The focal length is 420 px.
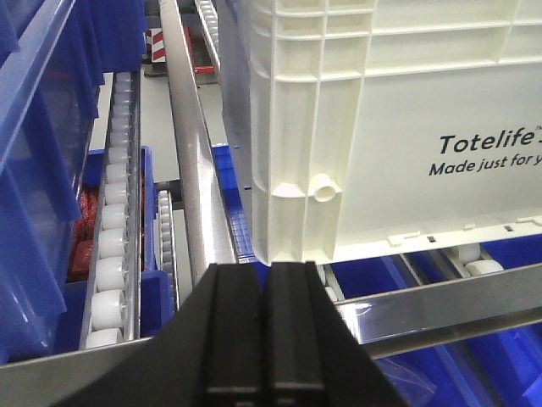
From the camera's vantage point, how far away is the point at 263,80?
25.6cm

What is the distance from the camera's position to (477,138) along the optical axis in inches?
12.22

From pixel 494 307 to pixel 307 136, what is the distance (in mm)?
230

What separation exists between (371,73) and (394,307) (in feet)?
0.59

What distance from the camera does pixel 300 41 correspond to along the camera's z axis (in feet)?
0.78

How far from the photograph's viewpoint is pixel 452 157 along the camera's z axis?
318 millimetres

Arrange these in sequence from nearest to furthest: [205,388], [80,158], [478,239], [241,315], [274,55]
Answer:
[205,388], [241,315], [274,55], [478,239], [80,158]

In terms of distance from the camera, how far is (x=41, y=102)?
305 millimetres

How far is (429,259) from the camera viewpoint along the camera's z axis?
394 mm

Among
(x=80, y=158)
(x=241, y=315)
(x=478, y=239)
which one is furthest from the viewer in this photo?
(x=80, y=158)

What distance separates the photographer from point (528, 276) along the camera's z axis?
1.131 feet

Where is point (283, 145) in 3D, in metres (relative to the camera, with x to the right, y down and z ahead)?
(0.015, -0.027, 0.282)

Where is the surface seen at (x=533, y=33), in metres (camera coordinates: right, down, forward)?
(0.168, -0.094, 0.260)

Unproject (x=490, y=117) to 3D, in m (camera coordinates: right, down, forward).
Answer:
(0.163, -0.048, 0.300)

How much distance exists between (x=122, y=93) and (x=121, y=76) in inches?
2.15

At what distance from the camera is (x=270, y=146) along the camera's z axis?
0.28m

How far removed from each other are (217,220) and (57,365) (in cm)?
16.3

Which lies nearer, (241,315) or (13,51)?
(241,315)

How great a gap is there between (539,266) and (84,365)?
1.161 feet

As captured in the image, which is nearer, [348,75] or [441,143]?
[348,75]

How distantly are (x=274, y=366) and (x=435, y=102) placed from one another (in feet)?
0.83

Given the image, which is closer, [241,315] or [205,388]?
[205,388]

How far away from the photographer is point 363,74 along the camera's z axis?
0.25 meters
